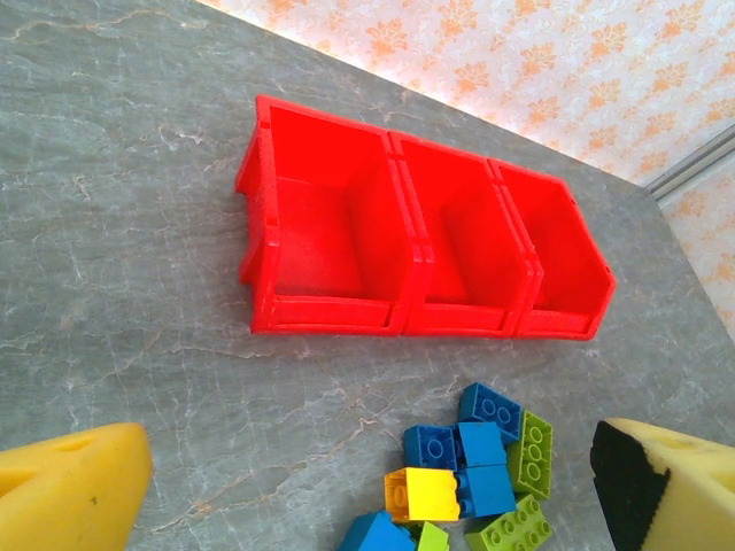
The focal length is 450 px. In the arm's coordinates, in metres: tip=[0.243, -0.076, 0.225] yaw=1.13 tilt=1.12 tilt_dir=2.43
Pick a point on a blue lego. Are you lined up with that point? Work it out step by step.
Blue lego: pixel (480, 404)
Where the gripper would land if it went straight down: (184, 531)
Offset right in the picture ~ 0.212 m
Offset up in the picture ~ 0.099 m
Picture right, in the arm's axes = (cos(yaw), sin(yaw)) = (cos(1.13), sin(1.13)) = (0.427, 0.904)
Picture up, in the arm's axes = (-sin(yaw), cos(yaw)) = (-0.904, 0.427)
Move = offset right * picture right + offset up * picture up = 0.212 * (0.427, 0.904) + 0.099 * (-0.904, 0.427) = (0.001, 0.234) m
New position = tip + move = (0.243, -0.076) + (0.001, 0.234) = (0.244, 0.158) m
Length of the move = sqrt(0.001**2 + 0.234**2) = 0.234 m
Lined up (within 0.02 m)? 0.234 >= 0.02, so no
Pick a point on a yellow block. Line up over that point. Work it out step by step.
Yellow block: pixel (419, 494)
Where the gripper would land if it went straight down: (184, 531)
Offset right in the picture ~ 0.139 m
Offset up in the picture ~ 0.025 m
Picture right, in the arm's axes = (cos(yaw), sin(yaw)) = (cos(1.13), sin(1.13)) = (0.427, 0.904)
Picture up, in the arm's axes = (-sin(yaw), cos(yaw)) = (-0.904, 0.427)
Move = offset right * picture right + offset up * picture up = 0.139 * (0.427, 0.904) + 0.025 * (-0.904, 0.427) = (0.037, 0.136) m
New position = tip + move = (0.243, -0.076) + (0.037, 0.136) = (0.280, 0.060) m
Length of the move = sqrt(0.037**2 + 0.136**2) = 0.141 m
Already lined up (within 0.02 m)? 0.141 >= 0.02, so no
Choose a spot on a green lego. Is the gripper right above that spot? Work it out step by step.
Green lego: pixel (517, 530)
Where the gripper would land if it went straight down: (184, 531)
Offset right in the picture ~ 0.230 m
Offset up in the picture ~ 0.007 m
Picture right, in the arm's axes = (cos(yaw), sin(yaw)) = (cos(1.13), sin(1.13)) = (0.427, 0.904)
Picture up, in the arm's axes = (-sin(yaw), cos(yaw)) = (-0.904, 0.427)
Move = offset right * picture right + offset up * picture up = 0.230 * (0.427, 0.904) + 0.007 * (-0.904, 0.427) = (0.092, 0.211) m
New position = tip + move = (0.243, -0.076) + (0.092, 0.211) = (0.335, 0.135) m
Length of the move = sqrt(0.092**2 + 0.211**2) = 0.230 m
Lined up (within 0.02 m)? 0.230 >= 0.02, so no
